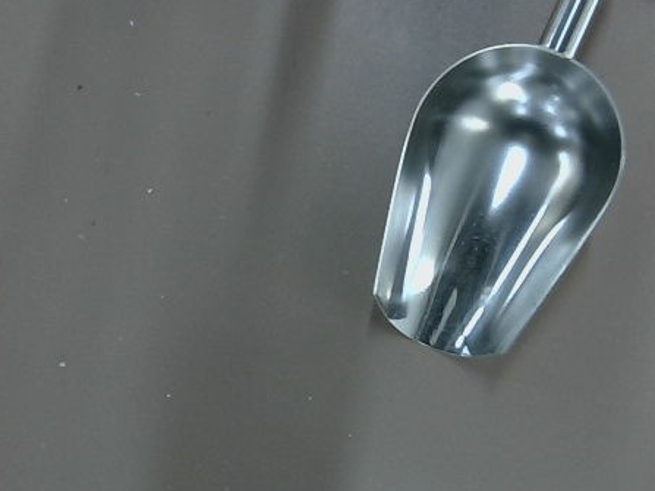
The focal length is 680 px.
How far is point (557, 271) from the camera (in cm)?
31.5
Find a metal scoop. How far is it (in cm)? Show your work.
Position in the image: (512, 160)
Edges: (436, 79), (621, 145)
Size in pixels = sqrt((621 - 436)^2 + (145 - 79)^2) = 196 px
Physical size: about 8.9 cm
Depth = focal length * physical size / size in pixels = 680 * 8.9 / 196 = 30.9 cm
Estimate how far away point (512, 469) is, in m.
0.33
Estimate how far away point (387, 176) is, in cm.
34.7
